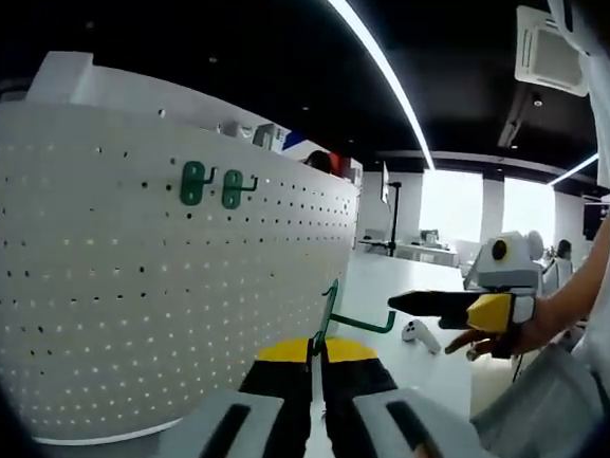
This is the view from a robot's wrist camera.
The range from the camera to the white table near [399, 285] is 3.4 feet.
The range from the camera to the spot at pixel [419, 156] is 15.1 feet.
The range from the camera to the white perforated mounting plate near [129, 292] is 0.5 feet.
The range from the camera to the spot at pixel [254, 287] is 0.9 feet.
